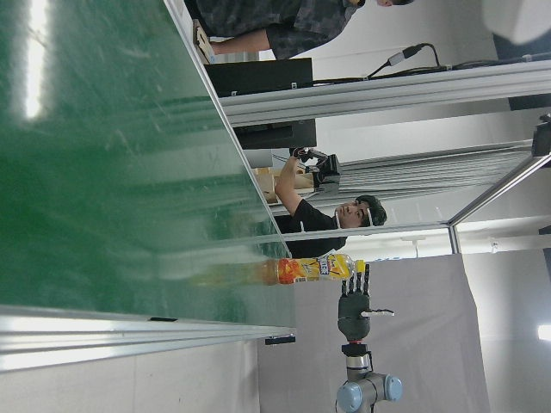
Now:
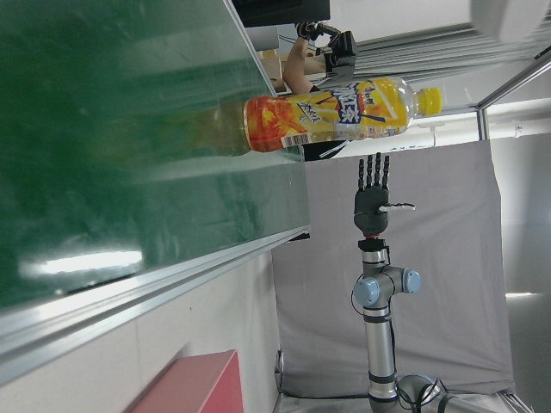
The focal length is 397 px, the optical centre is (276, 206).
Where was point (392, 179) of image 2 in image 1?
[372, 286]
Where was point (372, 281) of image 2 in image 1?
[355, 386]
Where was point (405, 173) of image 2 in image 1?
[386, 281]
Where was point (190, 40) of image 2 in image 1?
[216, 175]
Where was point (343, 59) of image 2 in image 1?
[329, 178]
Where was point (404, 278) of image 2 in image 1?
[386, 384]
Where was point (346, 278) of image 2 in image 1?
[331, 386]
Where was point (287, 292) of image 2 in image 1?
[272, 401]
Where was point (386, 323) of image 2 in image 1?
out of view
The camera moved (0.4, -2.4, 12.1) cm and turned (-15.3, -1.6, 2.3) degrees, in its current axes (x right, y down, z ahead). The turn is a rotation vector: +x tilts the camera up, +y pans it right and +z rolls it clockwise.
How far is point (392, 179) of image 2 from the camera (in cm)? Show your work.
In image 1: (372, 286)
Lens distortion: small
With the camera's turn undone = (372, 286) rotated by (15.3, 1.6, -2.3) degrees = (383, 175)
Disparity in x = 383 - 392 = -9 px, too small to triangulate
Depth ≈ 165.9 cm
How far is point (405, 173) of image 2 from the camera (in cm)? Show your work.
In image 1: (386, 281)
Lens distortion: small
With the camera's turn undone = (386, 281) rotated by (15.3, 1.6, -2.3) degrees = (397, 170)
Disparity in x = 397 - 405 = -8 px, too small to triangulate
Depth ≈ 164.8 cm
